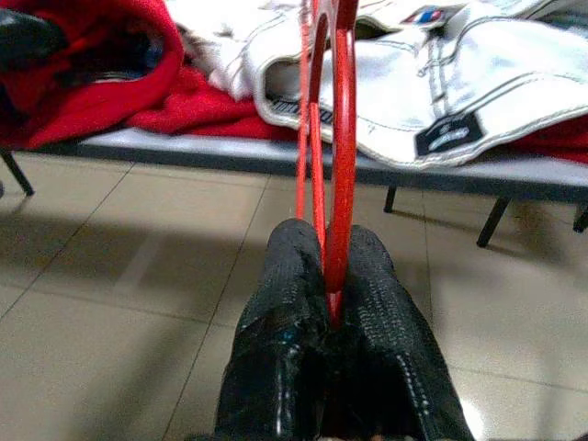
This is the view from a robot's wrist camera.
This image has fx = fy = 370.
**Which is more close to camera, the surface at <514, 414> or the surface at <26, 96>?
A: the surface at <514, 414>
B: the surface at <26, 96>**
B

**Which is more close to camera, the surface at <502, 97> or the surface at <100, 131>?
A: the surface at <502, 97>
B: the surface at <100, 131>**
A

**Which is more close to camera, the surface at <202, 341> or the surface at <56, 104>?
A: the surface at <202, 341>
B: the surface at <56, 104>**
B

